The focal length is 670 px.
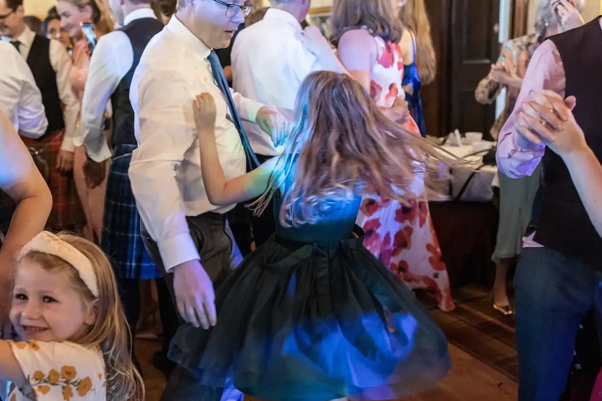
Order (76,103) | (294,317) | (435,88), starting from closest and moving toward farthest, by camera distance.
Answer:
(294,317)
(76,103)
(435,88)

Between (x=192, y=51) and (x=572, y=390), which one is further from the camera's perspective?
(x=572, y=390)

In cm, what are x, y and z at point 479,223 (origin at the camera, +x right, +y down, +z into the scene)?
(106, 14, 400)

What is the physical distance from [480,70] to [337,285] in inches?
203

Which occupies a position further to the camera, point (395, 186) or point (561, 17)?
point (561, 17)

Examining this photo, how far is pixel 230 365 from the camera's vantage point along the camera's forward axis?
171 centimetres

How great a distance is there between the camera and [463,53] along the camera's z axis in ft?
20.8

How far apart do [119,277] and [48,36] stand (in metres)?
3.04

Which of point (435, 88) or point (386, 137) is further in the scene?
point (435, 88)

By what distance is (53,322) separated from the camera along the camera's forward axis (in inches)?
51.2

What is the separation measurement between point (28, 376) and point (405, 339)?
3.12ft

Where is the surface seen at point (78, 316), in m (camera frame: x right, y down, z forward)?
(-0.45, 0.24, 1.34)

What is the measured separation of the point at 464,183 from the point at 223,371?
261 centimetres

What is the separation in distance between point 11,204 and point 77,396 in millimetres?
937

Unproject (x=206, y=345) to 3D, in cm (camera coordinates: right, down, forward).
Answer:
(-25, 38, 174)

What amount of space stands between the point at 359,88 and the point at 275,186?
352 millimetres

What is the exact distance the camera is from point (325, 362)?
5.56 ft

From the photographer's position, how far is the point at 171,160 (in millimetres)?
1714

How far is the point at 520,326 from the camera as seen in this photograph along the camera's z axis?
1.87 meters

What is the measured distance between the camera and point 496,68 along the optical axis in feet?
9.56

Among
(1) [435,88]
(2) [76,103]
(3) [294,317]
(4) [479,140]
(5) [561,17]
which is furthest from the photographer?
(1) [435,88]

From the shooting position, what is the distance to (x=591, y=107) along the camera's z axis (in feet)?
5.69

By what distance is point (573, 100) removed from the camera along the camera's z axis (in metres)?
1.42
